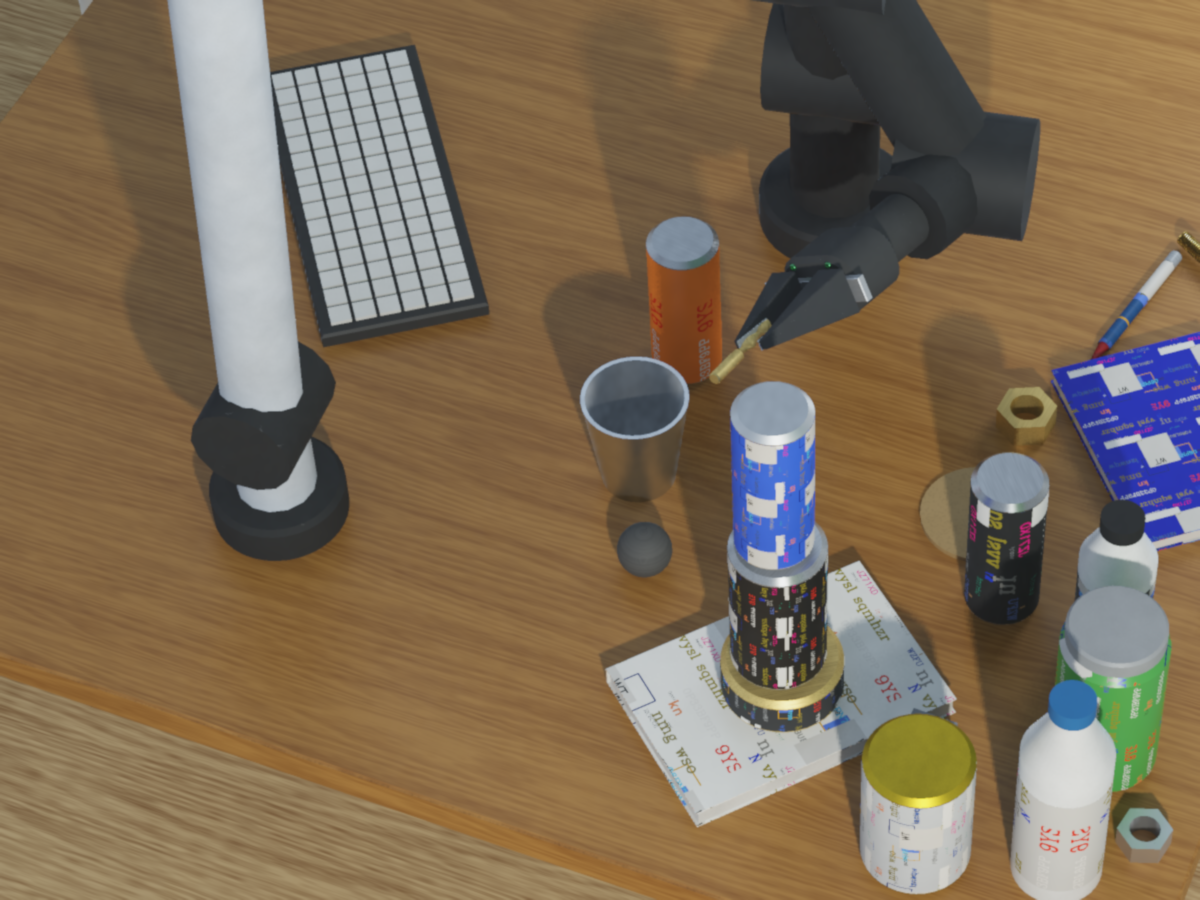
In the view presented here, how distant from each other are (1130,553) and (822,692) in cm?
22.7

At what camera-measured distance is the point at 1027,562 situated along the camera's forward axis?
2344mm

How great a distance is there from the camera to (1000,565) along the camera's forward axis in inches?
92.20

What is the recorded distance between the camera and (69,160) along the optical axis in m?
2.74

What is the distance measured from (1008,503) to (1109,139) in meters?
0.51

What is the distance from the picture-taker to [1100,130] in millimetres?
2709

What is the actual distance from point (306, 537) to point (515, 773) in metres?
0.25

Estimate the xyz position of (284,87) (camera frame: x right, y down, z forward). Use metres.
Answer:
(-0.256, -0.294, 2.761)

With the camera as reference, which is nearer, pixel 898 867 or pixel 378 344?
pixel 898 867

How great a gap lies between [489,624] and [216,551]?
214 mm

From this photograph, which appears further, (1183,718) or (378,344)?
(378,344)

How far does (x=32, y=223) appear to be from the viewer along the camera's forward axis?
269.7cm

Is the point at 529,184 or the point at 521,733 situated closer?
the point at 521,733

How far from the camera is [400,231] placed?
2.65 metres

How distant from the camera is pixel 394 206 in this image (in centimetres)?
266.7

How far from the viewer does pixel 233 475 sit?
94.81 inches

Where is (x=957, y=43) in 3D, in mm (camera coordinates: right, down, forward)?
(292, -332, 2781)

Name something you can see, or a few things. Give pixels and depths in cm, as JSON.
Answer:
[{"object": "keyboard", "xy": [373, 197], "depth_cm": 267.9}, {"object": "jar", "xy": [1120, 670], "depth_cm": 219.5}]
